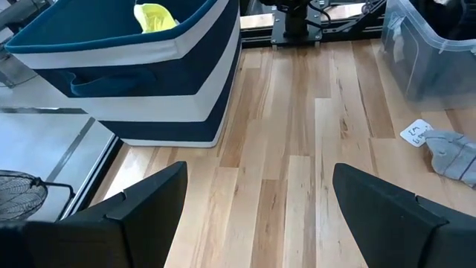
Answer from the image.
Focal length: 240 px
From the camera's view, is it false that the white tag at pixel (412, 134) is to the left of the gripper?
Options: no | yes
yes
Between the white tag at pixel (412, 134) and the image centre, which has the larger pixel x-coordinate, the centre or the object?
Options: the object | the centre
the object
